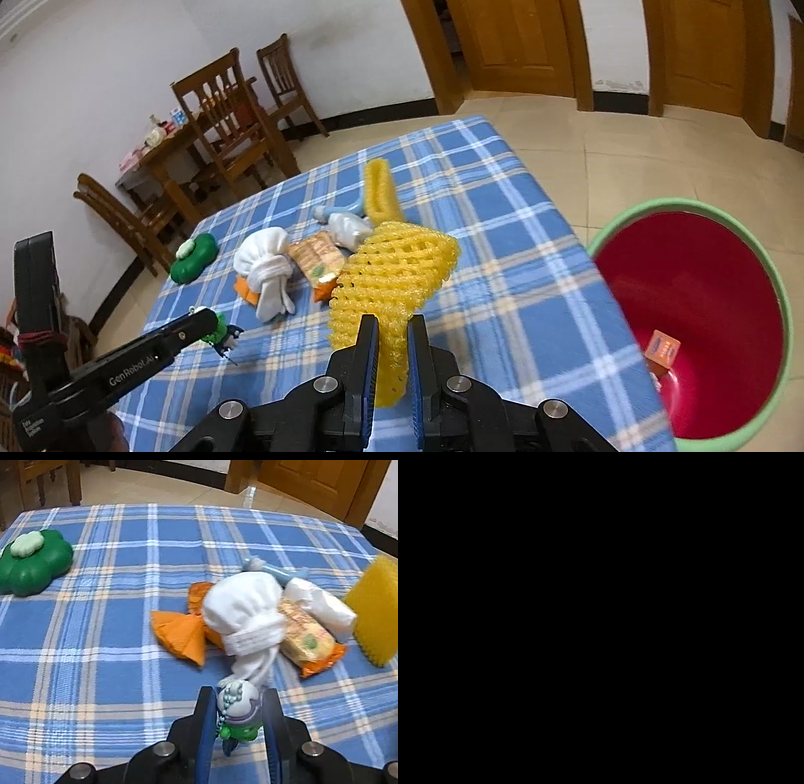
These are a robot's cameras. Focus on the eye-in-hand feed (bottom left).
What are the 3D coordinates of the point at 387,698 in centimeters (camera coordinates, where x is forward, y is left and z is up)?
(19.4, -15.9, -6.7)

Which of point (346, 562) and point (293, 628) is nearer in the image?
point (293, 628)

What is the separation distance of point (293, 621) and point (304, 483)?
2.044m

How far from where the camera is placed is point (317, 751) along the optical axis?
2.79 inches

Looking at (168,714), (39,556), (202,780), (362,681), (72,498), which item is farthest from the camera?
(72,498)

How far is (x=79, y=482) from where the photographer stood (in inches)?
56.90

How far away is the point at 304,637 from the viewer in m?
0.207

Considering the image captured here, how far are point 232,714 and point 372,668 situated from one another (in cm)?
17.4

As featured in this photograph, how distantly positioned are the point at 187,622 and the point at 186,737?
131mm

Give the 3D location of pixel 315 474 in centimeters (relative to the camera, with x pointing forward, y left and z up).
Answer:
(172.9, -82.0, 110.3)

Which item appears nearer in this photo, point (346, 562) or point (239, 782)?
point (239, 782)

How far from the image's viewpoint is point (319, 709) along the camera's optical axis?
188 mm

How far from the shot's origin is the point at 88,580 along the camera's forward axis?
26.4 centimetres

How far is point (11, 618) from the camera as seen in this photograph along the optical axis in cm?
22.2

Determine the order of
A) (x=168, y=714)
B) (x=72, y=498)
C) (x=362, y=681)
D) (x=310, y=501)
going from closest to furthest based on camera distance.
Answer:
(x=168, y=714), (x=362, y=681), (x=72, y=498), (x=310, y=501)

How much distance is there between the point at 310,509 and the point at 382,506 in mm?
560

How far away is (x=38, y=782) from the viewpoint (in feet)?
0.450

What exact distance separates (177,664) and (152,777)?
0.141 meters

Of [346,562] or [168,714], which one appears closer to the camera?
[168,714]

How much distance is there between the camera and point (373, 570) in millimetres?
209

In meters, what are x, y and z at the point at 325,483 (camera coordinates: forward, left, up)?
(1.723, -0.892, 1.024)

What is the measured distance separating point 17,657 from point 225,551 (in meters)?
0.245

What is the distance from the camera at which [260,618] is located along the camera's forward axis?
174 mm
